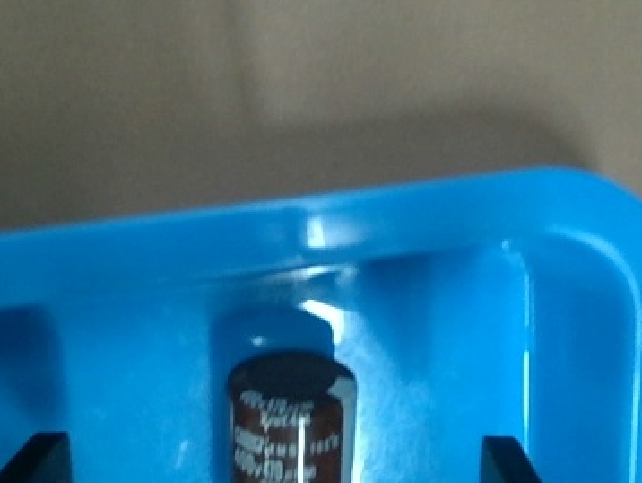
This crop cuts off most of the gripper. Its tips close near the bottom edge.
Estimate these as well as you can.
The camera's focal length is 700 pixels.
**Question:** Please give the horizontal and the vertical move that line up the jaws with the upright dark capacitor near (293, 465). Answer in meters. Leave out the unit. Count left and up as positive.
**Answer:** -0.005, 0.010

